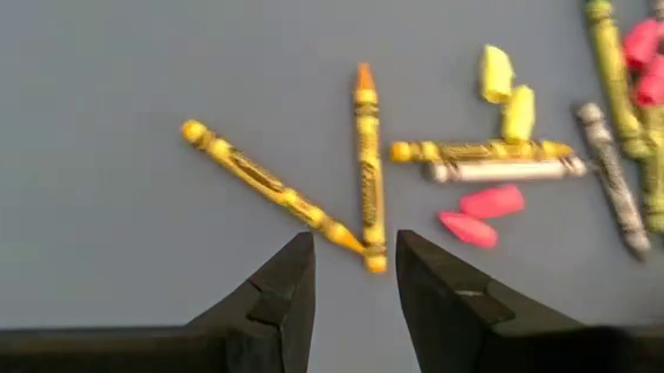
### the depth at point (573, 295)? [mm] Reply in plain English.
From the lens, point (573, 295) is about 197 millimeters away.

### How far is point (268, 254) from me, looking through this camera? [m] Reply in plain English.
In camera coordinates, point (268, 254) has a depth of 0.163 meters.

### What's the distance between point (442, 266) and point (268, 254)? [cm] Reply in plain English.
A string stretched from point (442, 266) to point (268, 254) would measure 9.6 centimeters.

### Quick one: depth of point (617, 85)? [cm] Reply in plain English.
In this image, the depth of point (617, 85) is roughly 19.0 centimeters.

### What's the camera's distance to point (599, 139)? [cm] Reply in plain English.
The range from the camera to point (599, 139) is 18.9 centimeters.

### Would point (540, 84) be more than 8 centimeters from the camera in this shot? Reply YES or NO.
YES

